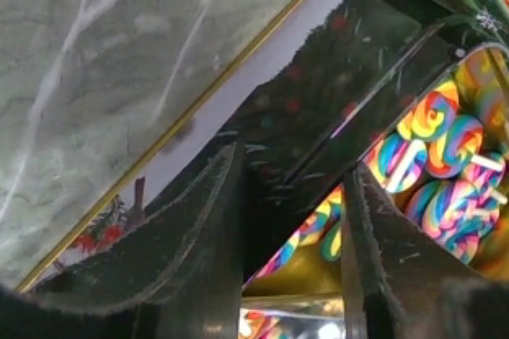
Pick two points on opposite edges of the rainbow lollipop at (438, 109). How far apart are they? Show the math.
Actual span ≈ 2.4 cm
Endpoints: (408, 139), (456, 92)
Span in the image = √((456 − 408)² + (139 − 92)²) = 67 px
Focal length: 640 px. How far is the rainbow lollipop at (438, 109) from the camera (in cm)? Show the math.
Distance from the camera = focal length × actual span / span in the image = 640 × 2.4 / 67 = 22.9 cm
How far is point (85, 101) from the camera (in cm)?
15.6
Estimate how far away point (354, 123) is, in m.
0.14
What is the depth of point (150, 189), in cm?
16.6
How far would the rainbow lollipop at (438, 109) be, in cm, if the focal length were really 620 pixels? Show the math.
Distance from the camera = focal length × actual span / span in the image = 620 × 2.4 / 67 = 22.2 cm
